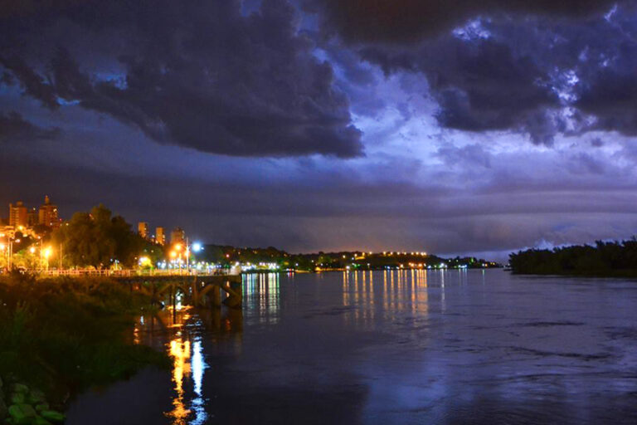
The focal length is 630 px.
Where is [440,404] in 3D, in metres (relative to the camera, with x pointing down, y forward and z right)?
(8.04, 26.33, 5.12)

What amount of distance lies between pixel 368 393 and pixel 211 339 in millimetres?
21425

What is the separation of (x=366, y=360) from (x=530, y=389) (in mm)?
11754

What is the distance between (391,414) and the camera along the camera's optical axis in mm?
24766

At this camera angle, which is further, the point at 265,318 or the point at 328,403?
the point at 265,318

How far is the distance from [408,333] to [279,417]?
29026 mm

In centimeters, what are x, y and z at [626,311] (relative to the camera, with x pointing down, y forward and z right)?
(1083, 6869, 3366)

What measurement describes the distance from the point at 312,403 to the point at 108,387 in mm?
9359

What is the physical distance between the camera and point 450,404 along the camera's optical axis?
26.3 meters

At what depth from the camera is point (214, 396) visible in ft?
91.6

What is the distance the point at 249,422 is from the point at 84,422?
607 cm

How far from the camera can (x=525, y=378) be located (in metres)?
31.4

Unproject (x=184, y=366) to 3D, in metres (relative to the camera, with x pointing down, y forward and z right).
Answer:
(8.56, 34.97, -7.45)

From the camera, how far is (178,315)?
66.1m

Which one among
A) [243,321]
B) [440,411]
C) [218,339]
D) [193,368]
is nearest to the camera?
[440,411]

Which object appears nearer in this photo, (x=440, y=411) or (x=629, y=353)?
(x=440, y=411)

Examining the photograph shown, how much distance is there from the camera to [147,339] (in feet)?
150

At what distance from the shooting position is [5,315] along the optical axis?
3008 centimetres

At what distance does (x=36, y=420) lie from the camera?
2034 centimetres

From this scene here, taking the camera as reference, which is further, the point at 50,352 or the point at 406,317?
the point at 406,317

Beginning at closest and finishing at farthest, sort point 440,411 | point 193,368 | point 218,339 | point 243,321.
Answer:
point 440,411
point 193,368
point 218,339
point 243,321

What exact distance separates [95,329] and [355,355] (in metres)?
16.2

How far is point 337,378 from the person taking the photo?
32.6 m
